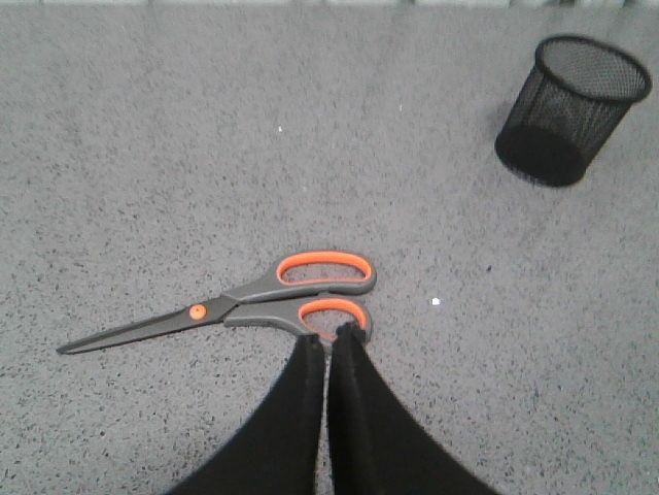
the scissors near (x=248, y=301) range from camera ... 32.9 cm
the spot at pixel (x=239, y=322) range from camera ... 32.2 cm
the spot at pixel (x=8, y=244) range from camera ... 34.0 cm
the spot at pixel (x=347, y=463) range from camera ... 8.2 cm
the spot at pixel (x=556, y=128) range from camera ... 40.2 cm
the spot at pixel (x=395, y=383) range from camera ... 31.5 cm
